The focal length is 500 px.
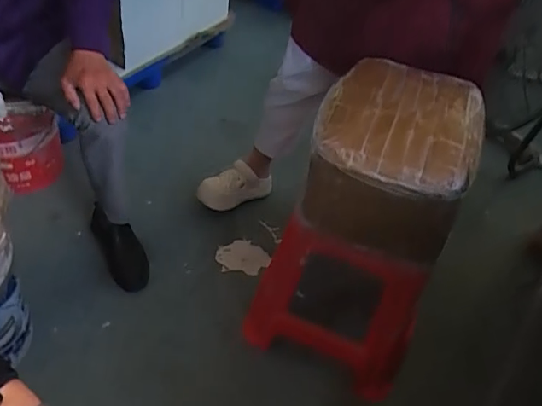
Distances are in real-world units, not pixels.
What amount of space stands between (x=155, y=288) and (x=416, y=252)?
0.688m

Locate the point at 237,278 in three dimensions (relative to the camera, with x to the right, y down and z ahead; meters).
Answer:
(-0.089, 0.200, 1.324)

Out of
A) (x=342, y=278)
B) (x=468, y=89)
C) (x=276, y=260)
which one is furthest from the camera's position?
(x=342, y=278)

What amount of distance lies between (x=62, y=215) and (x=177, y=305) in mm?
452

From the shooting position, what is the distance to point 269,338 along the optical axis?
3.861 ft

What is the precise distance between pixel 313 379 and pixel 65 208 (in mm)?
830

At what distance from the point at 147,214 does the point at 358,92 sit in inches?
32.60

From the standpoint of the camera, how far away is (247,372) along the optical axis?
1.183 metres

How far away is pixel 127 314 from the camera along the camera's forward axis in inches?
48.80

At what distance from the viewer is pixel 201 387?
1.187 meters

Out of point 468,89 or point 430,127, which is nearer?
point 430,127

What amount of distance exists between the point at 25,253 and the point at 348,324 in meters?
0.876

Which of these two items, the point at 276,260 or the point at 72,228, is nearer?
the point at 276,260

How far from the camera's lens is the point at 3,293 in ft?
3.203

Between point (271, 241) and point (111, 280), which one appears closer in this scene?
point (111, 280)

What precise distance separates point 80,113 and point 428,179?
674 mm

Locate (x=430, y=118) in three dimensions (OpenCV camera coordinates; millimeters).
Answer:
(261, -138, 842)

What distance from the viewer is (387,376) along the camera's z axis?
1.065 meters

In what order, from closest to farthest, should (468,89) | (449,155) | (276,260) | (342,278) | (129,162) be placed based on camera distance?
(449,155), (468,89), (276,260), (342,278), (129,162)

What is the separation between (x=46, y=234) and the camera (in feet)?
4.458

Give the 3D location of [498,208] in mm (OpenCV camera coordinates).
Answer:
(752, 19, 1720)

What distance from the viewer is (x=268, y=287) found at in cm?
115.1

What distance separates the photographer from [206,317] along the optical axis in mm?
1237
